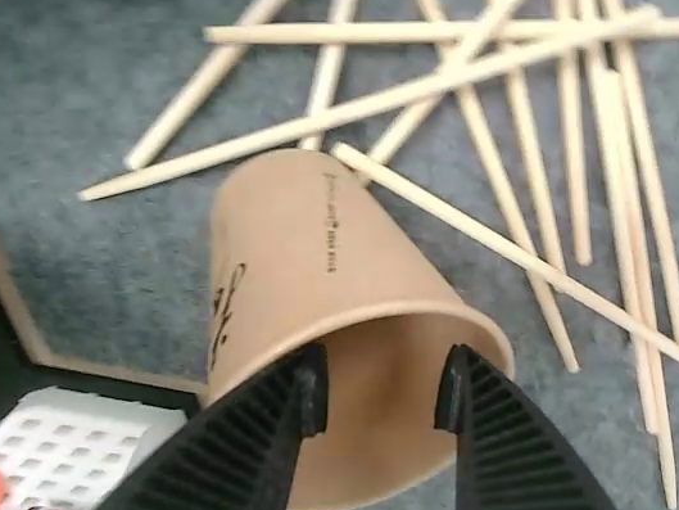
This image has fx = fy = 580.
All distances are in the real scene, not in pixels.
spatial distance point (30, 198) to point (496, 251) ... 17.0 cm
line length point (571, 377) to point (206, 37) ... 19.5 cm
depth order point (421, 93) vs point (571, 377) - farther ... point (571, 377)
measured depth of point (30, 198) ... 20.7 cm
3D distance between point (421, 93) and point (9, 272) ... 16.0 cm
